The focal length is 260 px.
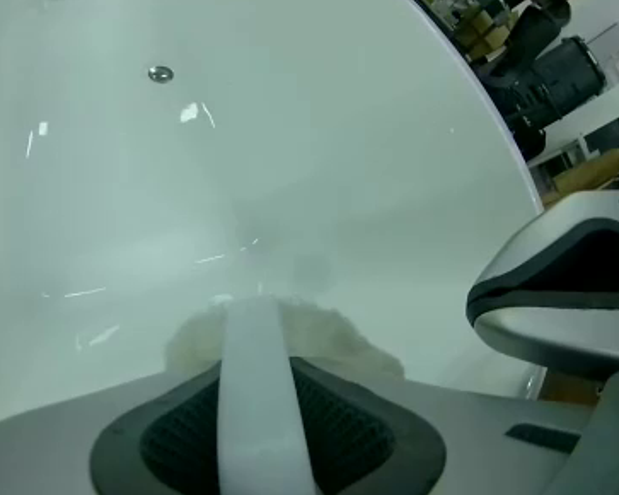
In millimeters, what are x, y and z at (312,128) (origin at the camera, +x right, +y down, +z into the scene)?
(11, -201, 417)

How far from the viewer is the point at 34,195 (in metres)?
0.287

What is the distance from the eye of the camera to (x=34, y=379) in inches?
9.00

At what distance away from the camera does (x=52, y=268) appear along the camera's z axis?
11.38 inches

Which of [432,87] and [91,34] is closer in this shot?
[432,87]

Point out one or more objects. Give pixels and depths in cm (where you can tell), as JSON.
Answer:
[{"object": "drain", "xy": [159, 75], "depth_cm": 48.6}, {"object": "cloth", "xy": [352, 337]}]

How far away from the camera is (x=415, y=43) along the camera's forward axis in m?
0.274

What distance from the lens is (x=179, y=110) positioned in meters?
0.493

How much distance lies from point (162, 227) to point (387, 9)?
19.69 inches

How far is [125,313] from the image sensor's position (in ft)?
1.118

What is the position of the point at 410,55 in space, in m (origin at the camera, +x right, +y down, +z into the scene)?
(0.140, -0.242, 0.284)

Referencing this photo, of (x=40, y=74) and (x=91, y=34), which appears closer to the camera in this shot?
(x=40, y=74)

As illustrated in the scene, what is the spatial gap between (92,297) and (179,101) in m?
0.471

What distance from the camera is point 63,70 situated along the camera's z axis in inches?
13.56

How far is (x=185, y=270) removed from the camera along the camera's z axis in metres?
0.418

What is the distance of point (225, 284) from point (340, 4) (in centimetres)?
50.6

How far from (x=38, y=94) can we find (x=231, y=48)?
45.4cm

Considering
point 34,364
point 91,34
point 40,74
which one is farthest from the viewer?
point 91,34
